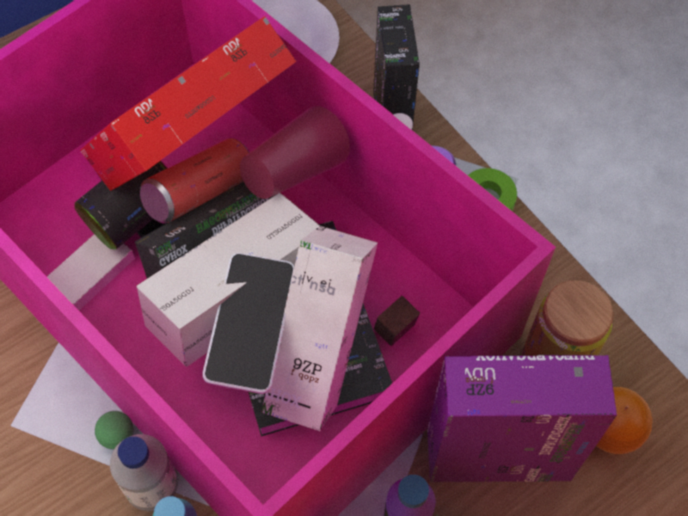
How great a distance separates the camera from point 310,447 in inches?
45.51

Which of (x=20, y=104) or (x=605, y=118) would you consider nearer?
(x=20, y=104)

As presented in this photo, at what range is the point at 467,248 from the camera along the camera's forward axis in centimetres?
115.3

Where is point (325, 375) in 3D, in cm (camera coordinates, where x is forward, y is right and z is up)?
(106.2, -1.9, -12.2)

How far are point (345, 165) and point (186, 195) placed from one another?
22.6cm

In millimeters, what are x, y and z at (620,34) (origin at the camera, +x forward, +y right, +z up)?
(2266, 612, 494)

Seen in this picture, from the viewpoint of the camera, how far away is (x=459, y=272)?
1.209 metres

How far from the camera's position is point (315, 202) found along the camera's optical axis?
4.302 feet

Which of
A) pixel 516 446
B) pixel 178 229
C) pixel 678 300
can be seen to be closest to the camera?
pixel 516 446

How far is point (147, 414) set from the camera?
101.2 cm

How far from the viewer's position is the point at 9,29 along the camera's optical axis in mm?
1440

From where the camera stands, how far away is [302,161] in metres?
1.139

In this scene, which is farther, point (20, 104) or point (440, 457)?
point (20, 104)

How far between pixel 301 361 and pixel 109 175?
1.012 ft

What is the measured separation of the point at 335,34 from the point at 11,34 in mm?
457

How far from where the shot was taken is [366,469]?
1071 millimetres

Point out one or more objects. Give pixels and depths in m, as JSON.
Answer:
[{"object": "box", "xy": [396, 60], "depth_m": 1.204}, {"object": "bottle", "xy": [144, 471], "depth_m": 1.043}]

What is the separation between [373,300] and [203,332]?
257 mm
